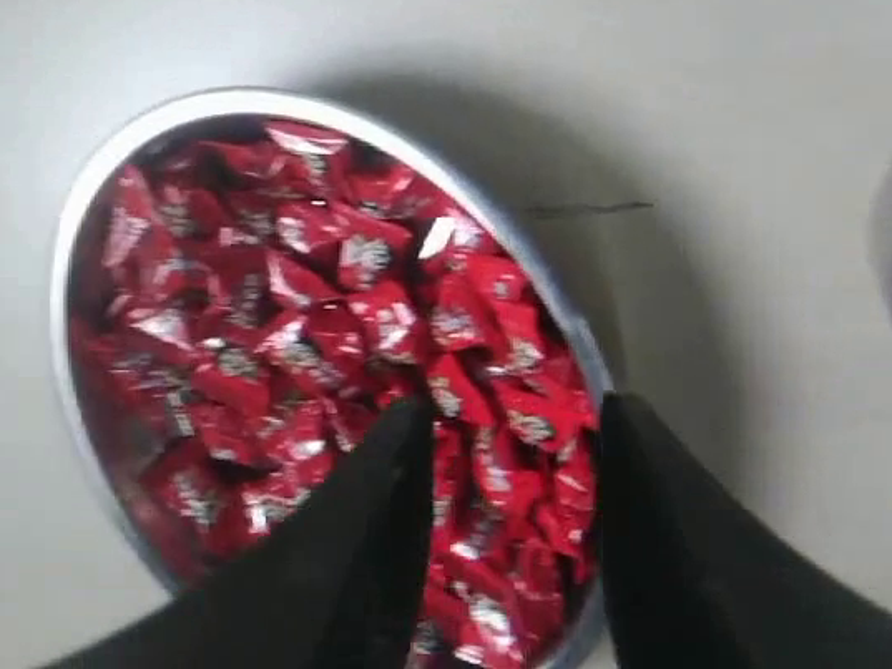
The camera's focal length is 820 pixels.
how much distance between gripper fingers and the steel bowl at 112,452
1: 5.4 cm
2: 27.8 cm
3: 16.1 cm
4: 9.3 cm
2
